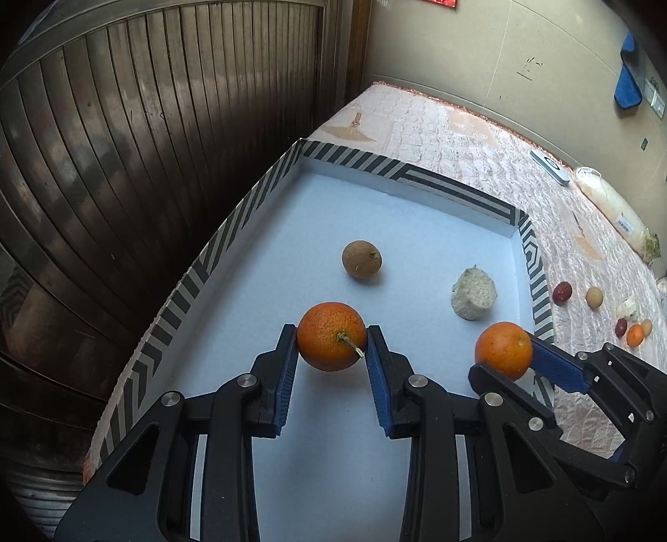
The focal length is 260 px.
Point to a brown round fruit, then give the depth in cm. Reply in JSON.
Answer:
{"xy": [362, 259], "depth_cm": 15.7}

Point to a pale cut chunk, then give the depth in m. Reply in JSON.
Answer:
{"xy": [474, 298], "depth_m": 0.148}

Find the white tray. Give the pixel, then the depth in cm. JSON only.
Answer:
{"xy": [259, 267], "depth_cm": 17.2}

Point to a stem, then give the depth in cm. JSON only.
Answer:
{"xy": [352, 344], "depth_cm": 10.4}

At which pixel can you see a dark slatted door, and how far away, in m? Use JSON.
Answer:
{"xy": [146, 167], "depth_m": 0.195}

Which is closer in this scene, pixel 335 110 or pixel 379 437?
pixel 379 437

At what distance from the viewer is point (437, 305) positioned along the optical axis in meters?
0.165

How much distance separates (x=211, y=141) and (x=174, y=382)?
0.288 m

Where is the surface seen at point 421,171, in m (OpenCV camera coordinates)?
(0.078, -0.086, 0.196)

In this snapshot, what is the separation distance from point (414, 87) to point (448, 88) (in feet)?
0.336

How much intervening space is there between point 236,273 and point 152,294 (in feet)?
0.586

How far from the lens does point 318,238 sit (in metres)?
0.190

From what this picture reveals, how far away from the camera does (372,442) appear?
116 mm

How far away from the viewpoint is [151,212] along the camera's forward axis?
0.225m

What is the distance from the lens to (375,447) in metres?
0.114

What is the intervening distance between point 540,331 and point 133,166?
36.6 centimetres

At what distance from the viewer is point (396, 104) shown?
39.2 centimetres

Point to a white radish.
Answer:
(617, 213)

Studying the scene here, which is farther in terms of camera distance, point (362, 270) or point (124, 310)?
point (124, 310)

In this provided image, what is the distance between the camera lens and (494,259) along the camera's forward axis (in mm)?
192

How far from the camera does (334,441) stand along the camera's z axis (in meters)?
0.116

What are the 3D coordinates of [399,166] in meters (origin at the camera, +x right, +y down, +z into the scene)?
(0.059, -0.091, 0.200)

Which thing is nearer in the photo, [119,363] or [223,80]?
[119,363]
